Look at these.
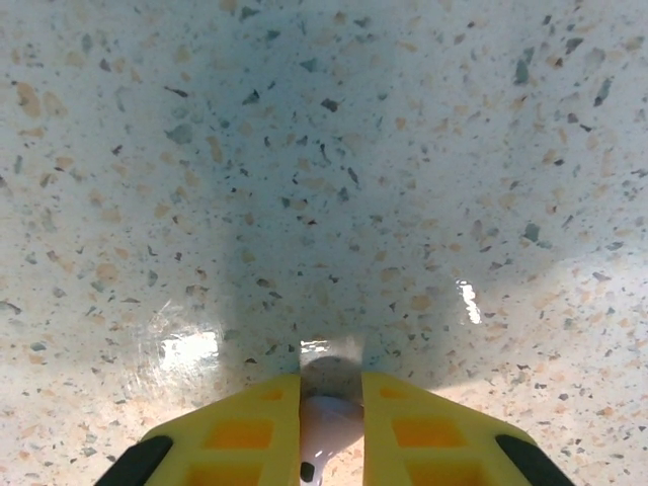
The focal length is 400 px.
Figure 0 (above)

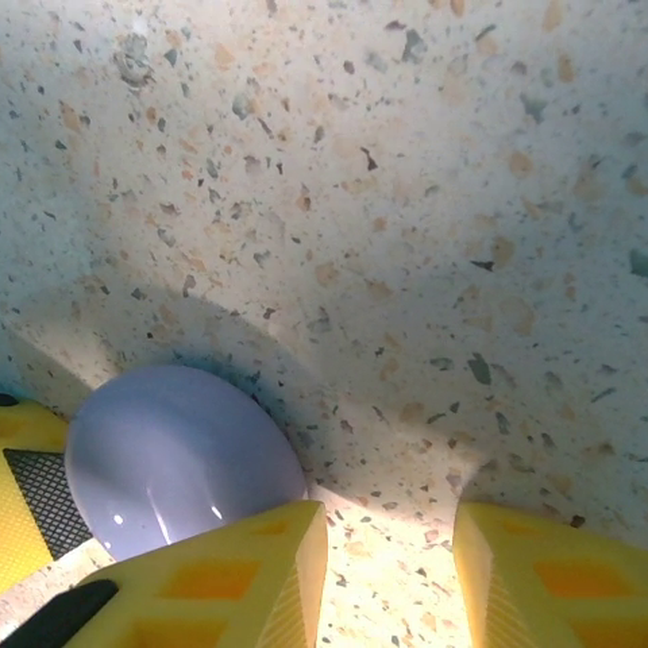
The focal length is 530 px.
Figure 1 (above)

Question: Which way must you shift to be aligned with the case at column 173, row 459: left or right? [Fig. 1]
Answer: Left, as far as I can tell.

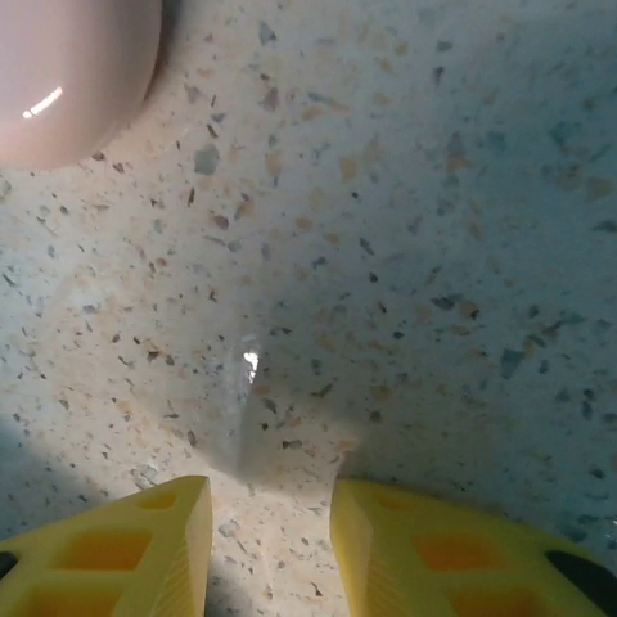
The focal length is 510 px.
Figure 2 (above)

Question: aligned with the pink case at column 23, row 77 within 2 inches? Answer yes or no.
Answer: no

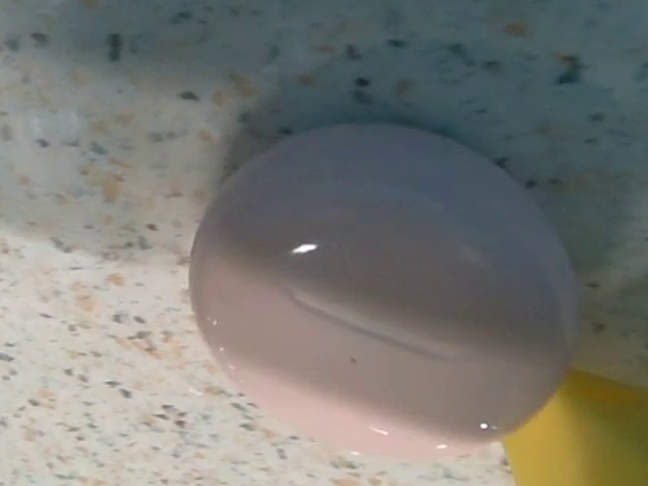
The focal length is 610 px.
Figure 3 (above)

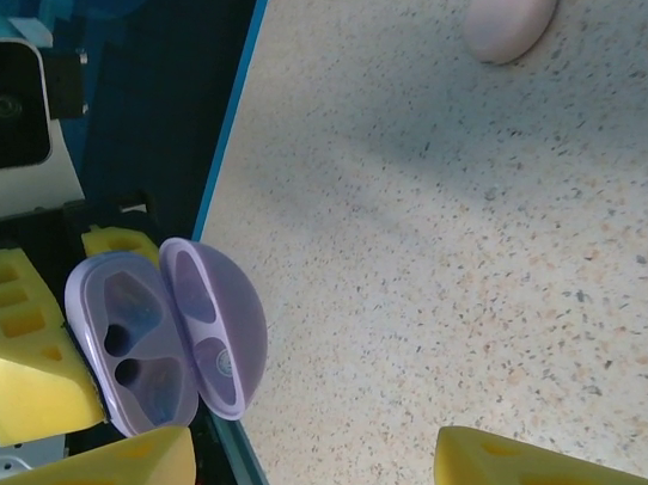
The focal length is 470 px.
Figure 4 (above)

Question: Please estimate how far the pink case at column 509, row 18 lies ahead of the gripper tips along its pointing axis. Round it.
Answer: Roughly 7 inches ahead of the tips.

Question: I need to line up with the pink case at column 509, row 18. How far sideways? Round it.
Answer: My estimate is 4 inches to the right.

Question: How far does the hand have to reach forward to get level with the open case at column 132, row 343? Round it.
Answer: Roughly 1 inch.

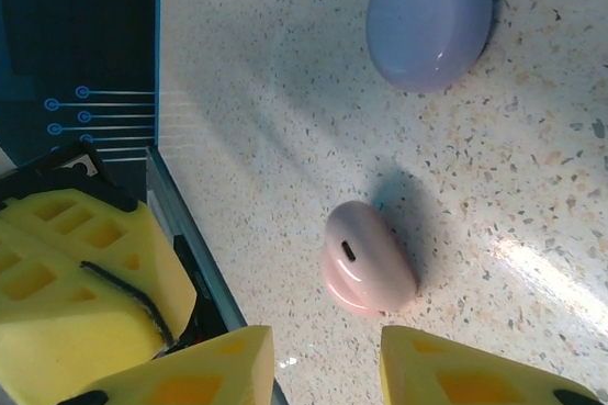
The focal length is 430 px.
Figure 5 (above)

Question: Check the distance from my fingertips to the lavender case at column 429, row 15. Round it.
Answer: About 4 inches straight-line.

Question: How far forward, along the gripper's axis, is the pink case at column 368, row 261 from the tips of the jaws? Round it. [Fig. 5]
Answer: 3 inches ahead.

